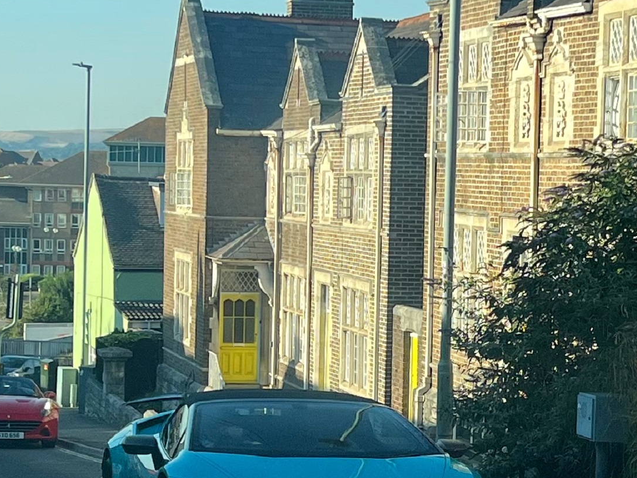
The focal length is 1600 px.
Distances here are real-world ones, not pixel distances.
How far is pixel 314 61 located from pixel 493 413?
22.1 meters

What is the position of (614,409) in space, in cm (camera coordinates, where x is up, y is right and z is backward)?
(-159, 277, -1487)

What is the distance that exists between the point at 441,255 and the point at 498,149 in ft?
8.82

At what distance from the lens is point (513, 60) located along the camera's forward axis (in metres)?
25.9

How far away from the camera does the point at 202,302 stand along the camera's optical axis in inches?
1745

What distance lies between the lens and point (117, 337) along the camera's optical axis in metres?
50.3

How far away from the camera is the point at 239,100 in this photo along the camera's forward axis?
1825 inches

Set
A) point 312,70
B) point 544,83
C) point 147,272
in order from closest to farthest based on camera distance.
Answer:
point 544,83 < point 312,70 < point 147,272

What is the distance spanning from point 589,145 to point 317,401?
434 inches

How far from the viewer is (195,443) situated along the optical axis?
34.5 ft

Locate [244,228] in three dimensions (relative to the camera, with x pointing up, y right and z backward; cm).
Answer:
(28, -206, -4496)

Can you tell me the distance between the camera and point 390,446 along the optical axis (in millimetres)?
10723

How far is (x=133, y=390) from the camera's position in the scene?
47.8m

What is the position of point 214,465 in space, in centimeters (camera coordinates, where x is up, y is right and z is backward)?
(-141, -65, -1005)

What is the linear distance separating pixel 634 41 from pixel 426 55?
45.0 feet

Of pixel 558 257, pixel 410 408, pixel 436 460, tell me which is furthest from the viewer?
pixel 410 408

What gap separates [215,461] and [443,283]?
37.5 feet

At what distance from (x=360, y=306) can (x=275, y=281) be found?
8.18 m

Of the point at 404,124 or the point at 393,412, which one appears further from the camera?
the point at 404,124

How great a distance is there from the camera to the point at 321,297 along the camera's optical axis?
122 feet

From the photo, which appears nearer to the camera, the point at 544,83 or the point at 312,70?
the point at 544,83

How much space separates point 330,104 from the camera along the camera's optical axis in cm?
3742

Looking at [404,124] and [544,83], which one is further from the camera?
[404,124]
